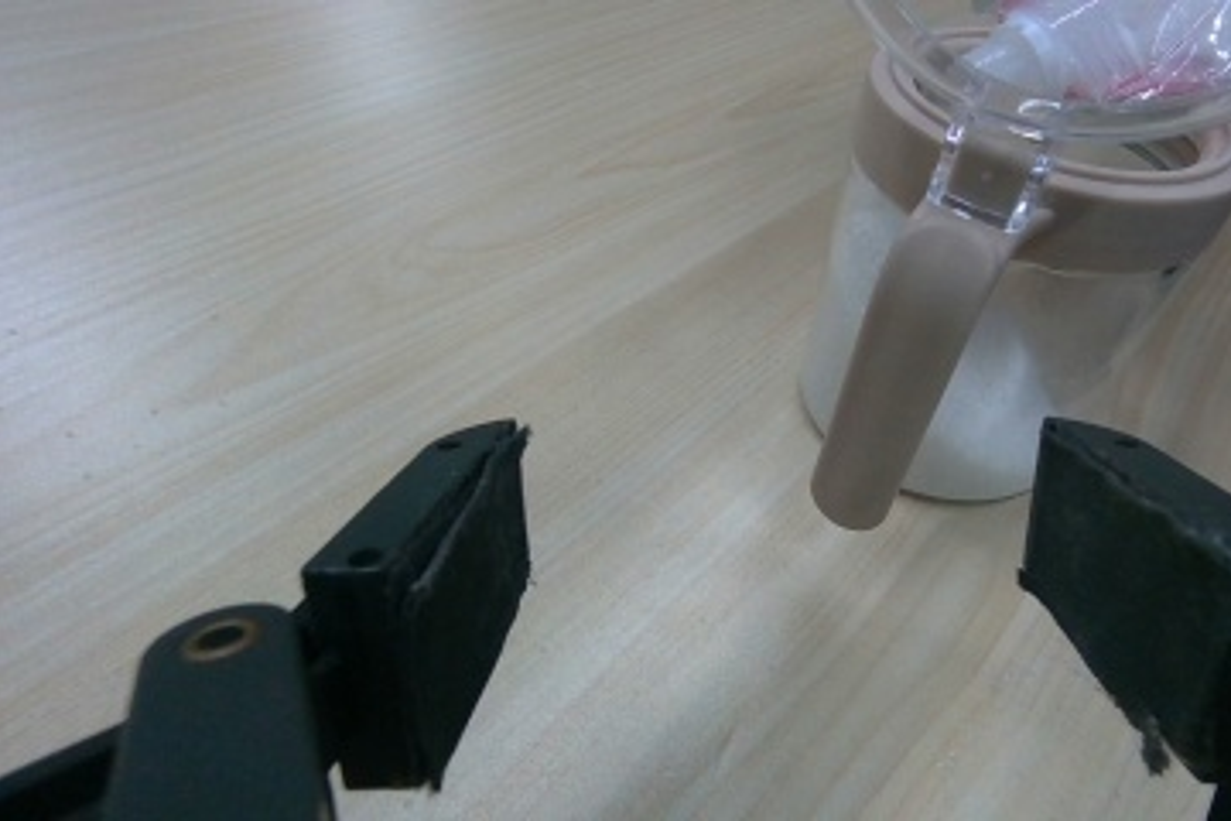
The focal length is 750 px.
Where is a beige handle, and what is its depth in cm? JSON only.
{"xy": [948, 251], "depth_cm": 12.2}
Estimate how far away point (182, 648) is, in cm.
6.4
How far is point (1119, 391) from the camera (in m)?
0.236
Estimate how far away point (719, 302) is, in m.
0.245
